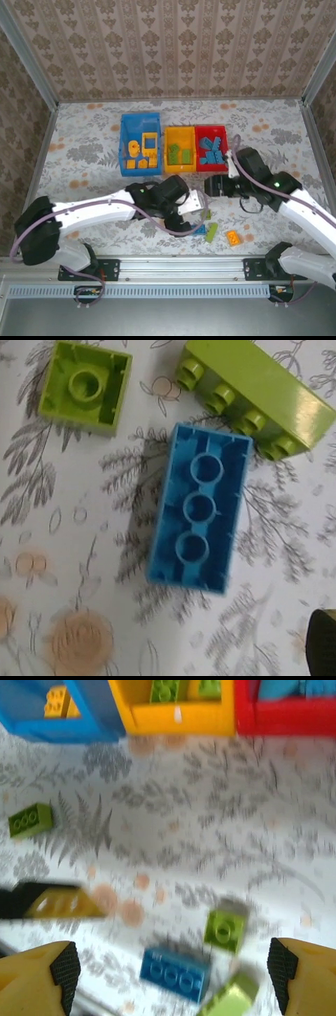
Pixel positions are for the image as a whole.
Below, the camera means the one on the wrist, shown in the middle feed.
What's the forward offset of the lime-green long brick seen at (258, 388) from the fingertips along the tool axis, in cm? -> 8.7
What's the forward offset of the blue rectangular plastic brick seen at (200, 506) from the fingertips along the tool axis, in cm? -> 7.5
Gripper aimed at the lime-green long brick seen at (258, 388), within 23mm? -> No
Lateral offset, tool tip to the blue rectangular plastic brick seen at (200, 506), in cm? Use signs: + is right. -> 2.2
